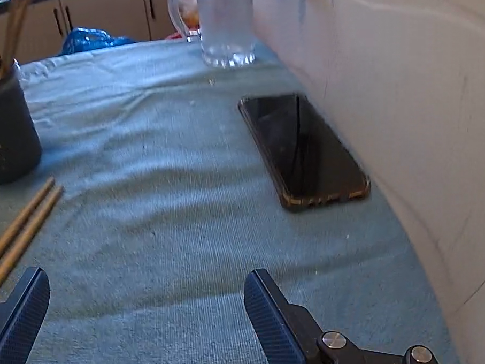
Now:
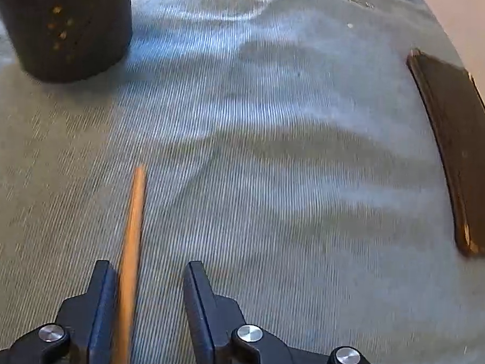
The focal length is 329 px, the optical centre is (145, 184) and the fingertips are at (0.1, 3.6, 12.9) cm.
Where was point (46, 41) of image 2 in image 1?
out of view
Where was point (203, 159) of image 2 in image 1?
[78, 206]
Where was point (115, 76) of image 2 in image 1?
[32, 176]
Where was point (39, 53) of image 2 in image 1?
out of view
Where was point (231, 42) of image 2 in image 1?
[100, 141]
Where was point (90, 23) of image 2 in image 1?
[11, 146]
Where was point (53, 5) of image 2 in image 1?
out of view
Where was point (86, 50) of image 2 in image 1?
[13, 162]
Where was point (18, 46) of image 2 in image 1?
out of view
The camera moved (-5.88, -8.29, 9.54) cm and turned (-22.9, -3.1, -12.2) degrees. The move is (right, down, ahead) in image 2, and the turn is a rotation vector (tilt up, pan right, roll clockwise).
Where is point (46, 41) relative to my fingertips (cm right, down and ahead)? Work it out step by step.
Same point in image 1: out of view, so can't triangulate
Depth ≈ 15.2 cm
Right of the camera ≈ -5.1 cm
Down from the camera ≈ -7.3 cm
Offset = (right, down, depth) - fingertips = (-5.1, -7.3, 15.2) - (0.1, 3.6, 12.9) = (-5.2, -10.9, 2.3) cm
Is that point where the fingertips would close? no
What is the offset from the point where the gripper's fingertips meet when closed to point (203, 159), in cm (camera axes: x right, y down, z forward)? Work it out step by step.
Same point in image 1: (78, 206)
Lens distortion: small
With the camera's turn undone = (78, 206) rotated by (22.9, 3.1, 12.2) degrees = (104, 58)
Parallax in y = 58 - 159 = -101 px
Pixels from centre = 58 - 184 = -126 px
Depth = (focal length × move down - pixels from centre × move ahead) / parallax = (329 × (-8.29) - (-126) × 9.54) / (-101) = (-2727.41 - (-1202.04)) / (-101) = -1525.37 / (-101) = 15.1 cm
Right of the camera = (x - centre x) × depth / focal length = (203 - 145) × 15.1 / 329 = 2.7 cm
Down from the camera = (y - centre y) × depth / focal length = (159 - 184) × 15.1 / 329 = -1.1 cm
Offset = (right, down, depth) - fingertips = (2.7, -1.1, 15.1) - (0.1, 3.6, 12.9) = (2.6, -4.7, 2.2) cm
Is that point where the fingertips would close? no
